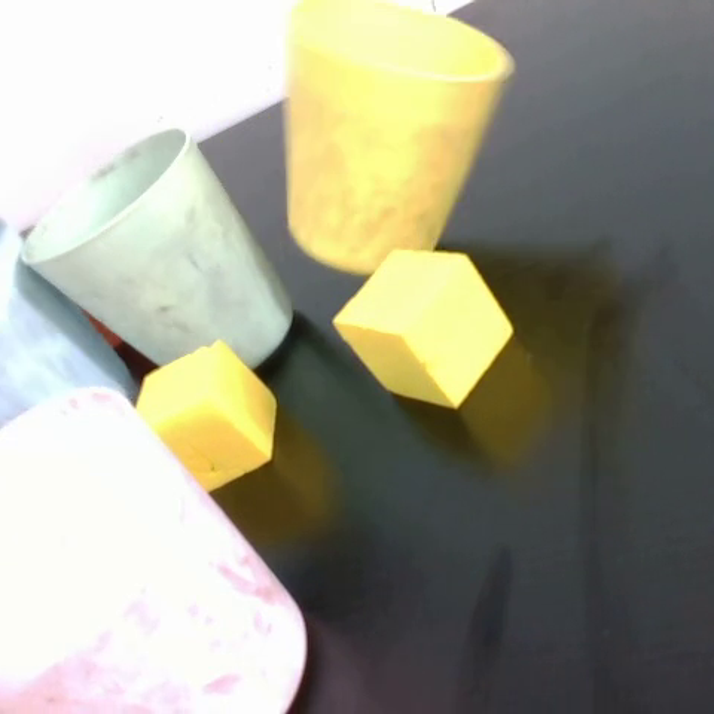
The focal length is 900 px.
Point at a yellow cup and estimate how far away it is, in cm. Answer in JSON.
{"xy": [394, 89], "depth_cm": 23.9}
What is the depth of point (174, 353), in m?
0.30
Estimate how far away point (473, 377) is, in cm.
24.5
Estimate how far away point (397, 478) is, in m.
0.24
